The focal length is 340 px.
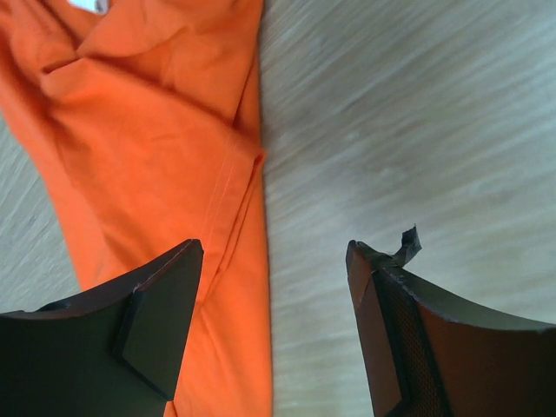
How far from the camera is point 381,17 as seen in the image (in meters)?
0.14

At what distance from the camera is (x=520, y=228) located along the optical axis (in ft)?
0.49

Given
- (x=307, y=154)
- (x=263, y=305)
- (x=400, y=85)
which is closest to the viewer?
(x=400, y=85)

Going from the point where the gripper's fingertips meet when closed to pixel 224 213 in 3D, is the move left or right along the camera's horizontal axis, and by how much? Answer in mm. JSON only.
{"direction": "left", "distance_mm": 31}

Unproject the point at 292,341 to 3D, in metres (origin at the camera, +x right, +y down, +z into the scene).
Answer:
(0.009, 0.098, 0.248)

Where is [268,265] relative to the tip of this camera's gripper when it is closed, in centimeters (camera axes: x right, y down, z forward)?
(-0.5, 2.0, 7.8)

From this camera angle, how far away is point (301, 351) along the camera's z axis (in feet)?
0.81

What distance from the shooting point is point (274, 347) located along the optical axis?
26.0cm

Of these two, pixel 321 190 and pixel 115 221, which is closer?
pixel 321 190

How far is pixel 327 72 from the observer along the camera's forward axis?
0.524 ft

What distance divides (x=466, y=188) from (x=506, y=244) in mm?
32

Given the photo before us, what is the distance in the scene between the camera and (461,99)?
0.14 m

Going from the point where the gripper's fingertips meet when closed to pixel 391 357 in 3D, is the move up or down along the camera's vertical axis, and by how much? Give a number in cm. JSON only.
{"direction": "down", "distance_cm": 2.4}

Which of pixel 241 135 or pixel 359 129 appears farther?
pixel 241 135

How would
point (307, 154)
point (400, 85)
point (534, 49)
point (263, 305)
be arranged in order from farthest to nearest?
1. point (263, 305)
2. point (307, 154)
3. point (400, 85)
4. point (534, 49)

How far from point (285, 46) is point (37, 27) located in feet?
0.55

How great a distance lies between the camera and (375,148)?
0.16 m

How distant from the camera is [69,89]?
0.702ft

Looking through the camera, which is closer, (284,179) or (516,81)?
(516,81)

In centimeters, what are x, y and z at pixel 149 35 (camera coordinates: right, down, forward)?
(-6.8, -9.1, 17.8)

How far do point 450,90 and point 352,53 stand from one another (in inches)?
1.77

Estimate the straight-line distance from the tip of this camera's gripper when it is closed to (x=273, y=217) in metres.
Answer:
0.06

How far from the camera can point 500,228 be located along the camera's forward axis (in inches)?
6.01

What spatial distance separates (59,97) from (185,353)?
0.23 m

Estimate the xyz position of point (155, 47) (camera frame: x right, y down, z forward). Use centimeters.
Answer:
(-6.8, -8.8, 18.4)

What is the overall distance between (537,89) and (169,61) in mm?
171

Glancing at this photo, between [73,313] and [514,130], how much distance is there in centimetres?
16.0
